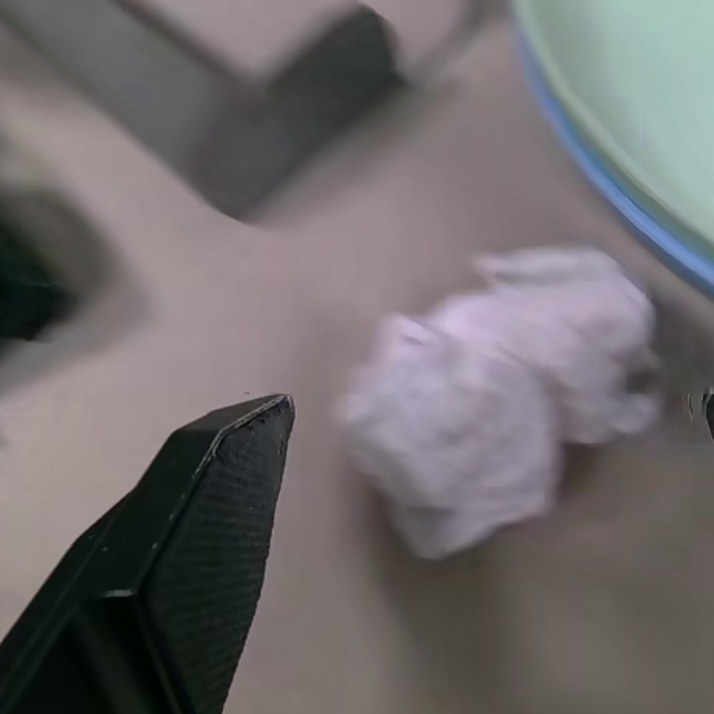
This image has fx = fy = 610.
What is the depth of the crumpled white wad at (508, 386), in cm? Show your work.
Physical size ≈ 5.6 cm
Endpoints: (372, 478), (645, 295)
Size in pixels = √((645 - 372)² + (478 - 295)²) = 329 px
Depth = focal length · physical size / size in pixels = 610 · 5.6 / 329 = 10.4 cm
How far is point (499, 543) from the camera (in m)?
0.107
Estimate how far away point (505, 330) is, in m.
0.101
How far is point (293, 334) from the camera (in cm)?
12.8
